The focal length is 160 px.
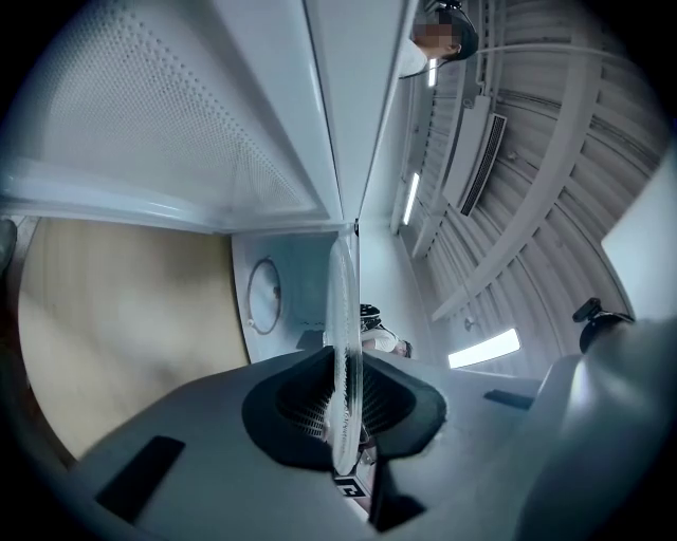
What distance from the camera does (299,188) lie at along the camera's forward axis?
0.398 feet

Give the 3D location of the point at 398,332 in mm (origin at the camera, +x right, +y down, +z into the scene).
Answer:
(1154, 1247, 2924)

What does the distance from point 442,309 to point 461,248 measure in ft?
3.74

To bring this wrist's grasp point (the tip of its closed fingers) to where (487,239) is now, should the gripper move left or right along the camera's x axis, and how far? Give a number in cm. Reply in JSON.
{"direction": "right", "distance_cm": 214.2}

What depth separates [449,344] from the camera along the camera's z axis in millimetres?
2573

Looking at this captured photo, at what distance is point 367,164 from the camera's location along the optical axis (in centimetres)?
8.2

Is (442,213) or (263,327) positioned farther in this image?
(442,213)

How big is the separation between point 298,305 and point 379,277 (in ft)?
11.06

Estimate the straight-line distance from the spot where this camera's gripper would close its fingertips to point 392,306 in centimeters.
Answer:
342.7

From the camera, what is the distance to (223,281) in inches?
10.78

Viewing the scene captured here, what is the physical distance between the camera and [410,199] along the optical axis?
3.18 meters

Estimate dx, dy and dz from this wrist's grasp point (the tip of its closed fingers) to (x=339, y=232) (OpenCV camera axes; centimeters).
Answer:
(-0.9, -11.4, 15.5)

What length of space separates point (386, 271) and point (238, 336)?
12.405 feet

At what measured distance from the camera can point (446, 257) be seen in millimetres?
2923

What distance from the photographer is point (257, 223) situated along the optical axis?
21.6 cm

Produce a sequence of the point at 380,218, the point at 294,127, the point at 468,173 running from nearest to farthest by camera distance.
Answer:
the point at 294,127
the point at 468,173
the point at 380,218

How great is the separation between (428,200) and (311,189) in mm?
4083

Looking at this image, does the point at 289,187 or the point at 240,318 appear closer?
the point at 289,187

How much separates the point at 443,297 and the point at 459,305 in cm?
71.5

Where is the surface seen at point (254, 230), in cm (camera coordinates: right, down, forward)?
(-14.9, -6.7, 25.8)

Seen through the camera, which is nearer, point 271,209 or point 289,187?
point 289,187

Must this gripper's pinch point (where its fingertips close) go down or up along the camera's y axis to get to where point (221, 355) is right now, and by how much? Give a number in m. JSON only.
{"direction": "down", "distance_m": 0.114}

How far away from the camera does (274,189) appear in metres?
0.12

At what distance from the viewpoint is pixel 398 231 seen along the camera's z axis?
4.63 m

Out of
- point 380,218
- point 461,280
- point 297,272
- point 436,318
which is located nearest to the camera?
point 297,272

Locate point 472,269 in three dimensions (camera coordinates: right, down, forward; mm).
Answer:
(2171, 15, 2184)

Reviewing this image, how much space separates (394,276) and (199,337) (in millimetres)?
3833
